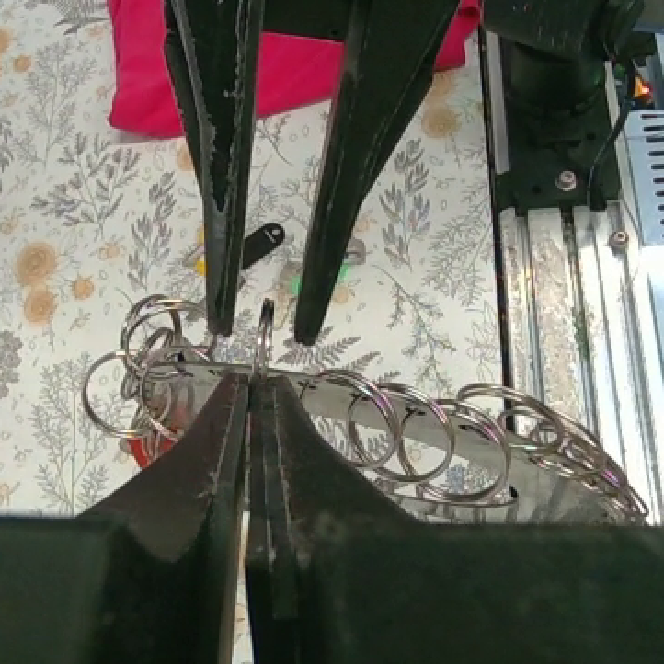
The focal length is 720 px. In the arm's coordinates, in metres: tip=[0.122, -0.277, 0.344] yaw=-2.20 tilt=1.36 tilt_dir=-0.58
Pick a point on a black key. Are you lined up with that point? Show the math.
Black key: pixel (260, 243)
Going straight down, the gripper lands at: (394, 574)
Error right in the image ≈ -0.080 m
Error up in the image ≈ 0.239 m
Image right, in the arm's axes = (cos(yaw), sin(yaw)) = (cos(-2.20), sin(-2.20)) = (-0.589, -0.808)
Image up, in the arm's axes = (-sin(yaw), cos(yaw)) = (0.808, -0.589)
Move = error right × image right + error up × image up = -0.080 × (-0.589, -0.808) + 0.239 × (0.808, -0.589) = (0.240, -0.076) m
New position = tip + move = (0.122, -0.277) + (0.240, -0.076) = (0.362, -0.353) m
Distance to move = √(0.240² + (-0.076)²) = 0.252 m
Lined up (within 0.02 m)? 0.252 ≥ 0.02, so no
